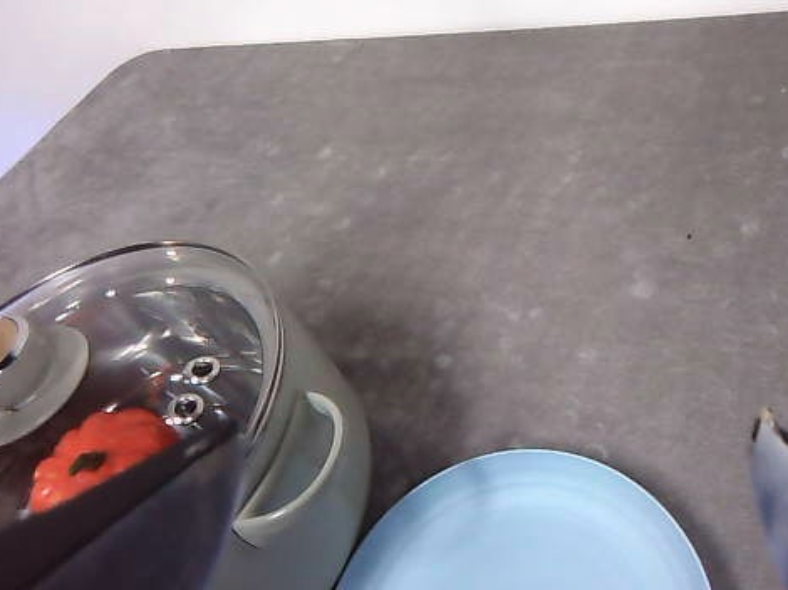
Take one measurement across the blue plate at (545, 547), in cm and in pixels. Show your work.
Real size ≈ 19.1 cm
Edge pixels: (344, 574), (705, 574)
Size in pixels = 705 - 344 = 361 px
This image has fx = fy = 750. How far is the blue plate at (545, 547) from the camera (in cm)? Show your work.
Depth = focal length · real size / size in pixels = 750 · 19.1 / 361 = 39.7 cm
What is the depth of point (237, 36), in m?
0.938
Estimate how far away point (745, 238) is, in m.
0.524
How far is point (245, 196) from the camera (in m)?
0.719
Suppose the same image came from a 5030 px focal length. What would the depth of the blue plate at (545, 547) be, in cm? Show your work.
Depth = focal length · real size / size in pixels = 5030 · 19.1 / 361 = 266.1 cm
